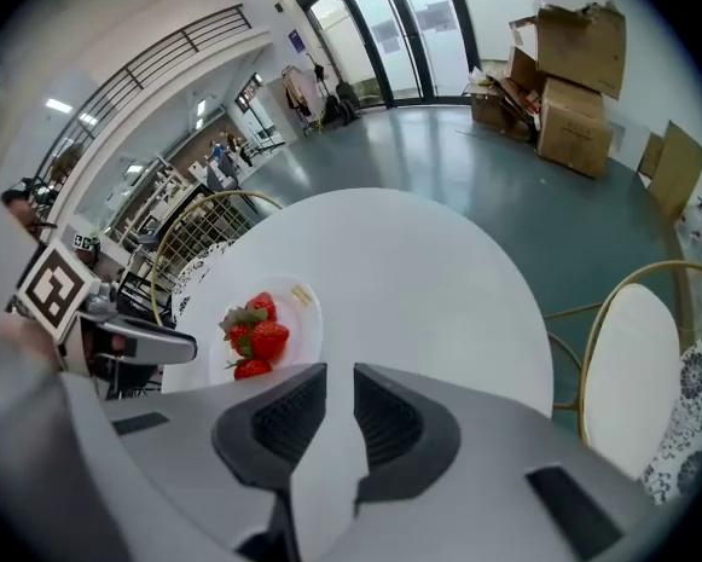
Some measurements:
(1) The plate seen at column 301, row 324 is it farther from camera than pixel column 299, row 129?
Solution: No.
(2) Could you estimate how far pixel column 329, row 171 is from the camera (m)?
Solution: 2.062 meters.
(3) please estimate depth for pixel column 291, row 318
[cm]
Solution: 17.5 centimeters.
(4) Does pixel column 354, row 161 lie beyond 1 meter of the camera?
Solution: Yes.
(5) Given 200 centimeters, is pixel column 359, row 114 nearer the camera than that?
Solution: No.
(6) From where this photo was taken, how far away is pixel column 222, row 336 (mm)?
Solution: 202 millimeters.
